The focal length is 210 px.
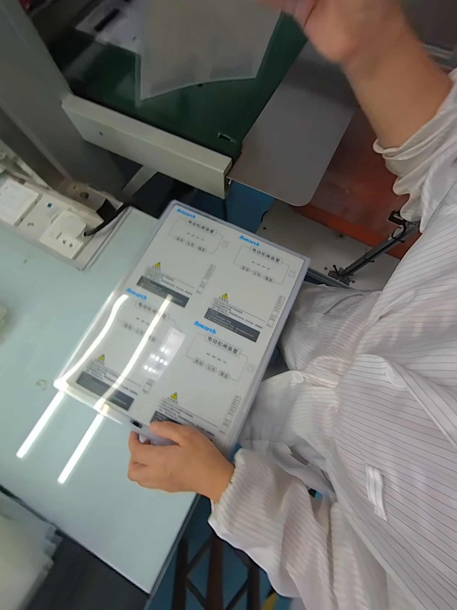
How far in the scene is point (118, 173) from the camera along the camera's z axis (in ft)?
2.52

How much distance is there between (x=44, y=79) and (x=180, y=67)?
336 millimetres

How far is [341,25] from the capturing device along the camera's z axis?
7.94 inches

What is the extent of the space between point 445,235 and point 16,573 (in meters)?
0.62

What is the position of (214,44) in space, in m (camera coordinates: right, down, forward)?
(-0.024, -0.432, 0.351)

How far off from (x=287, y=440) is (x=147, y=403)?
0.22 metres

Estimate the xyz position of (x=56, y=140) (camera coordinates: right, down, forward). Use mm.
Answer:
(-519, -496, 637)

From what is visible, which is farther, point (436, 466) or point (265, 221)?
point (265, 221)

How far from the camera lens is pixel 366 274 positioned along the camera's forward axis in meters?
0.69

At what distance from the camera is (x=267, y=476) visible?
0.28 m

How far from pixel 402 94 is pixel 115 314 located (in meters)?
0.49

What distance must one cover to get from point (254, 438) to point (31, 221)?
64.8cm

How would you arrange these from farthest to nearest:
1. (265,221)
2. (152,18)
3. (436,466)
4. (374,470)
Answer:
(265,221), (152,18), (374,470), (436,466)

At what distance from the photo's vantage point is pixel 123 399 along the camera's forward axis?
12.98 inches

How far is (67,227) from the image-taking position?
410mm

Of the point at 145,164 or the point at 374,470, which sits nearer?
the point at 374,470

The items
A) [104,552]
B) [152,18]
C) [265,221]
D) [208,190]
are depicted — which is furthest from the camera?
[265,221]

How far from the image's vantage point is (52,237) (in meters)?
0.43

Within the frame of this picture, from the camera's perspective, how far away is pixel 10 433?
48.5cm

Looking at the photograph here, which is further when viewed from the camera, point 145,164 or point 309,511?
point 145,164

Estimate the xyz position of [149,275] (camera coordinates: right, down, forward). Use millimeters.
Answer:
(-143, -53, 380)

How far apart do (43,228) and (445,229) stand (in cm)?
64.4

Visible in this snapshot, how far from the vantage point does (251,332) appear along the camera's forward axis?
35.7 cm
